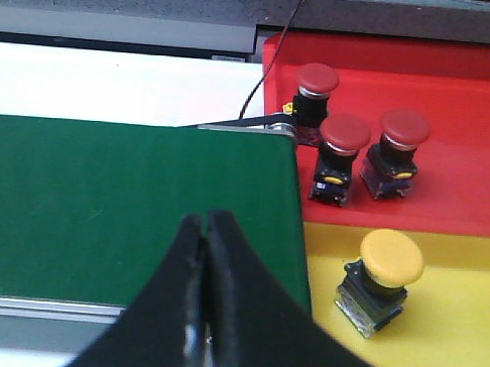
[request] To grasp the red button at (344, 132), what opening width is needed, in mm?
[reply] about 37mm
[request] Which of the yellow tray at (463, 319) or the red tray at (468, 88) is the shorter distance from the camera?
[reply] the yellow tray
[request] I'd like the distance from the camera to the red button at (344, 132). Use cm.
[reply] about 38.2cm
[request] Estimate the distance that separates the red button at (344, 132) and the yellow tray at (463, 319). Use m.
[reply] about 0.154m
